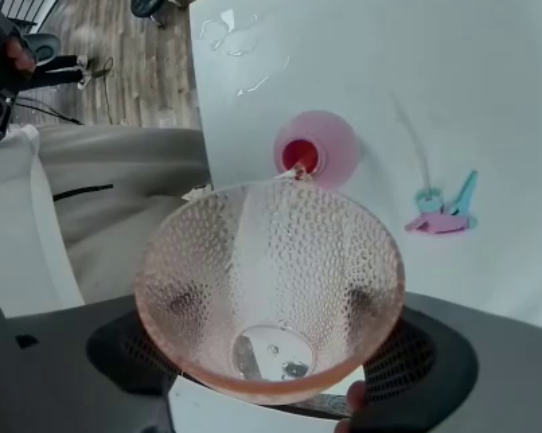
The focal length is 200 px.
Give me the depth of point 369,194. Give it in cm. Tell me briefly.
It's roughly 24.8 cm from the lens.
How far does point 145,39 lie from the point of view of this shot, in cm? Tell me briefly.
Around 106.3 cm.
From where this photo was taken, how far away is point 295,190, in cm? Tell me briefly.
About 7.6 cm from the camera.
Please verify whether the lens is less than 40 cm from point 241,67. Answer yes or no.
Yes.
Of the two, point 210,213 and point 440,217, which one is farther back? Tell me briefly.
The farther one is point 440,217.
is the camera less than 50 cm away from point 413,133
Answer yes or no.
Yes.
